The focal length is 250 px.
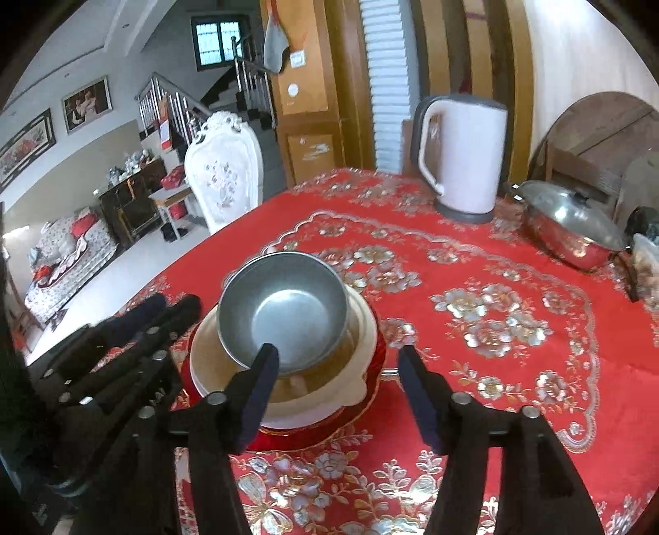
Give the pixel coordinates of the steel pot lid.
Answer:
[570,213]

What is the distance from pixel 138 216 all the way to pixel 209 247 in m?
3.051

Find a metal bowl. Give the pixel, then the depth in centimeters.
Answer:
(283, 308), 22.1 centimeters

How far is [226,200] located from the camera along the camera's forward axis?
3.118ft

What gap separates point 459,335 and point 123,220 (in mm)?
3476

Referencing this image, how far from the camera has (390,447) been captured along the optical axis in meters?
0.185

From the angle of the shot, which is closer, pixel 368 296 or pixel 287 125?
pixel 368 296

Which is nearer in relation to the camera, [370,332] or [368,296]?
[370,332]

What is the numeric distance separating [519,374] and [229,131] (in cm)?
104.3

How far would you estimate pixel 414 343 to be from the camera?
0.264m

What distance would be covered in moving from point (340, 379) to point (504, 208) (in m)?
0.574

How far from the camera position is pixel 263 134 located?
294.2cm

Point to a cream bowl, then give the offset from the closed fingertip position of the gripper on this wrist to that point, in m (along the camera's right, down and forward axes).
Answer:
[355, 390], offset (0.010, 0.027, 0.012)

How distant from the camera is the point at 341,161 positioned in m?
1.091

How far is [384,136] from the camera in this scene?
3.292 ft

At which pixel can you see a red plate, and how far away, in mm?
(351, 414), 169 mm

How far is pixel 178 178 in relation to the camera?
2037 millimetres

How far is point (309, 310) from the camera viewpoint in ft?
0.716

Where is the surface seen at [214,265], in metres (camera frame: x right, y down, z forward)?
(-0.221, -0.033, 0.422)

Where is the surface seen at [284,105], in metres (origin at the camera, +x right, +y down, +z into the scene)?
(-0.264, -0.902, 1.037)

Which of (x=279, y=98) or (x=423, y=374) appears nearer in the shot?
(x=423, y=374)
